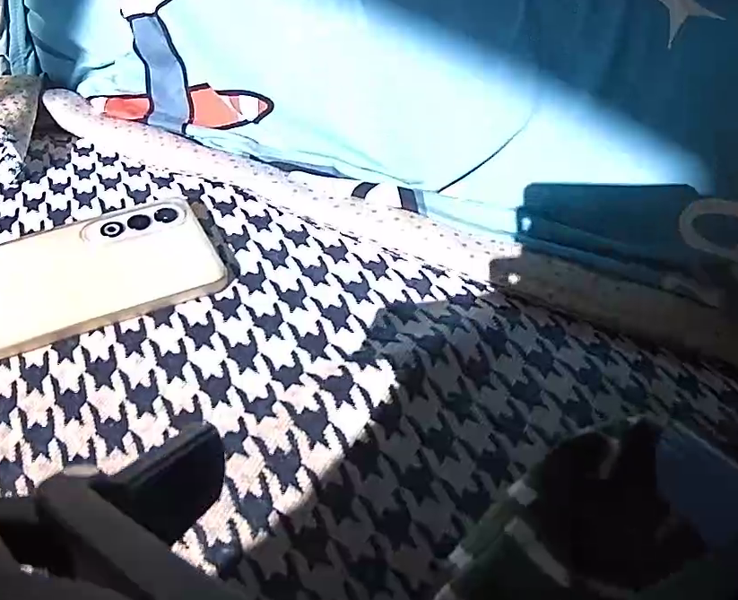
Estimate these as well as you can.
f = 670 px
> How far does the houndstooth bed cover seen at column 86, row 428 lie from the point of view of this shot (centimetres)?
26.0 centimetres
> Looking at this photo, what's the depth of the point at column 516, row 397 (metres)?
0.294 metres
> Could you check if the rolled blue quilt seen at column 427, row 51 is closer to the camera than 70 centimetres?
Yes
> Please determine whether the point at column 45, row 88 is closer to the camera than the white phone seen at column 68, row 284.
No
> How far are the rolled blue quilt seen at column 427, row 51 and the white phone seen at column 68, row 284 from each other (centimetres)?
22.8 centimetres
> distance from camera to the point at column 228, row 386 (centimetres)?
28.5 centimetres
